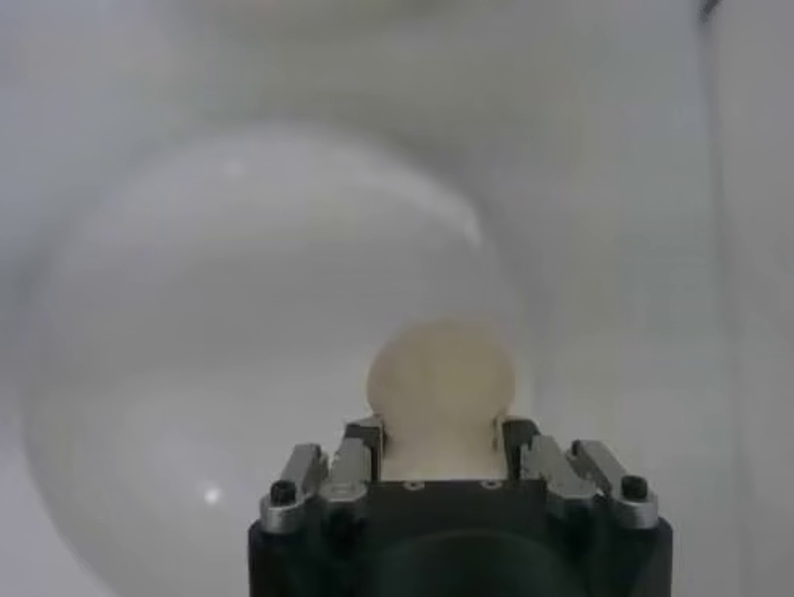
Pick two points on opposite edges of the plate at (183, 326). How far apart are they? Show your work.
Physical size: about 30.8 cm
Opposite edges: (49, 503), (431, 177)
Apparent size = sqrt((431 - 49)^2 + (503 - 177)^2) = 502 px
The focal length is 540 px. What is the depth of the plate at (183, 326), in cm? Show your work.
Distance = focal length * physical size / apparent size = 540 * 30.8 / 502 = 33.1 cm
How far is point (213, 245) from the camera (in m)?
0.336
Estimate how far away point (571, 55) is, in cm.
40.9
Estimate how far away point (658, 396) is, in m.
0.415
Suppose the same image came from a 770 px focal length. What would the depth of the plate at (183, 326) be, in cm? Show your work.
Distance = focal length * physical size / apparent size = 770 * 30.8 / 502 = 47.2 cm
